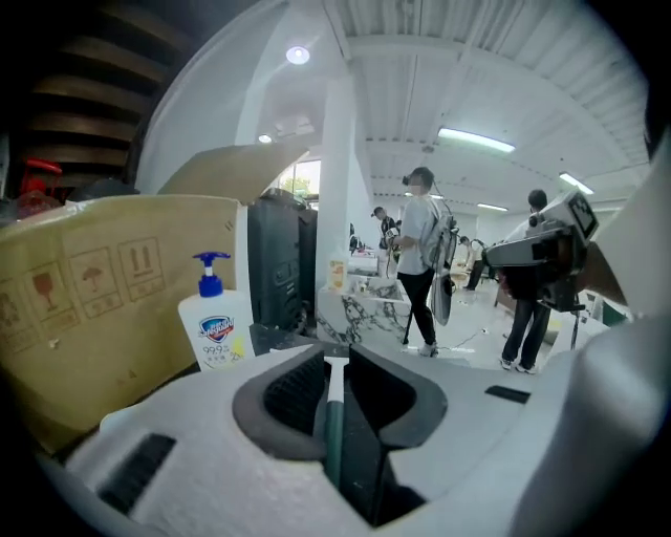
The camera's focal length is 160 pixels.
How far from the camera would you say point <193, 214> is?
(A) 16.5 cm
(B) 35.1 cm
A
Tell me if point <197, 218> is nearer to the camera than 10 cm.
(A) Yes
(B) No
B
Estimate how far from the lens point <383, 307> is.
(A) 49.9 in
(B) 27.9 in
B
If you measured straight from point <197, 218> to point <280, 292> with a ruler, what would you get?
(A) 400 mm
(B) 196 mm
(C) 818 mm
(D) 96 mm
C
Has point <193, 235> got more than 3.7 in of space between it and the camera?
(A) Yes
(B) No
A
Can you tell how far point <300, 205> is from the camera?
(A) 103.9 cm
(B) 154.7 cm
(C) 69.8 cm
A
